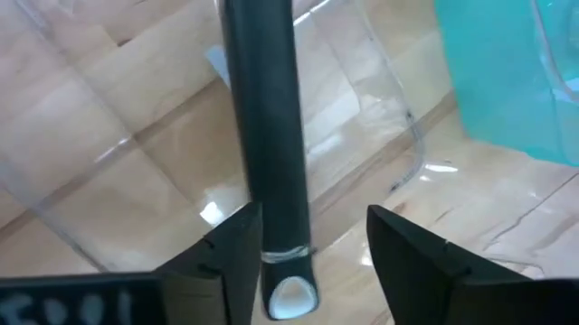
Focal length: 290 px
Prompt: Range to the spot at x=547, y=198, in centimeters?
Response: I'd estimate 24.4 cm.

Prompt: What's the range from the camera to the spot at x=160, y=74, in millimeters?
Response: 151 mm from the camera.

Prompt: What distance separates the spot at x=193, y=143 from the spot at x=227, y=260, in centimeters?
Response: About 11.0 cm apart.

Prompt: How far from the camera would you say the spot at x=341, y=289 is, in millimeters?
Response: I'd say 207 mm.

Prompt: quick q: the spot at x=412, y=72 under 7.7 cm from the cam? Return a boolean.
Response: false

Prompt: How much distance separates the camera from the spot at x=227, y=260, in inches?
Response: 2.5 in, roughly.

